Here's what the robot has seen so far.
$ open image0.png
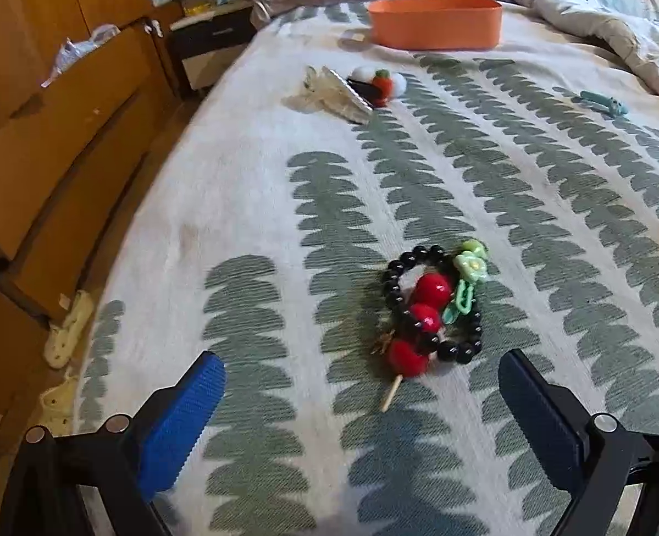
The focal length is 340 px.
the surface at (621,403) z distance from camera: 111 millimetres
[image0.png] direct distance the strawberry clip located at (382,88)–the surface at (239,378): 277 millimetres
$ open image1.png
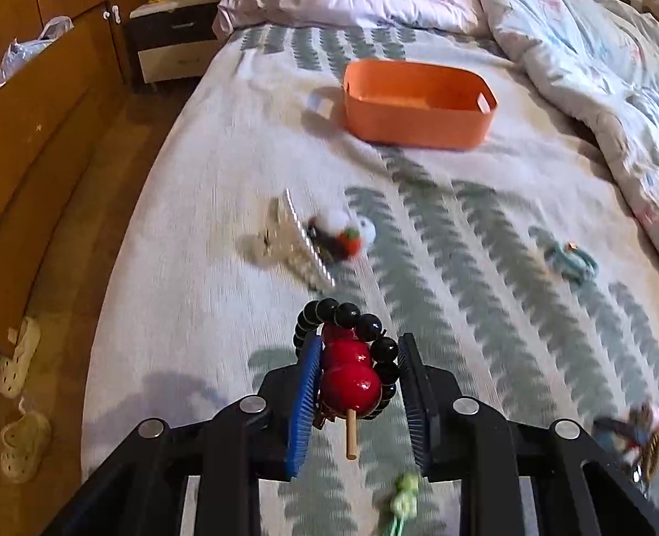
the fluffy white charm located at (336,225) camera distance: 295 millimetres
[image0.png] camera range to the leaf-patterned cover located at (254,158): 266 millimetres
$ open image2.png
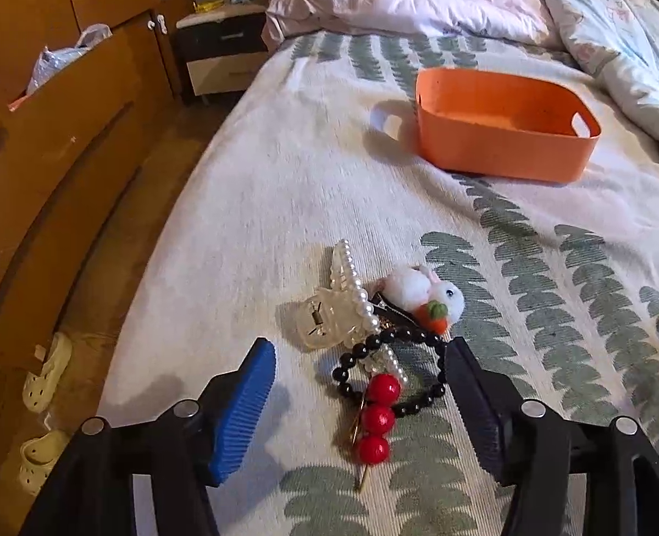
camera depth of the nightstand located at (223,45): 1083 millimetres
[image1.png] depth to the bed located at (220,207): 335 millimetres
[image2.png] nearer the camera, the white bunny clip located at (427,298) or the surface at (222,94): the white bunny clip located at (427,298)
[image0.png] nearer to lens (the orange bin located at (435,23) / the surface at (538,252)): the surface at (538,252)
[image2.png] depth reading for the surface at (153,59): 1040 millimetres
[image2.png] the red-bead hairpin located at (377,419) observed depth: 173 millimetres
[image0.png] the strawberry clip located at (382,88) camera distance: 289 millimetres
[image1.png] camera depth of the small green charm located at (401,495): 195 millimetres
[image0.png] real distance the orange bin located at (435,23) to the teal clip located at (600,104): 245 millimetres
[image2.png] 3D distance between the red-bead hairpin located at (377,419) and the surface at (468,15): 769 millimetres
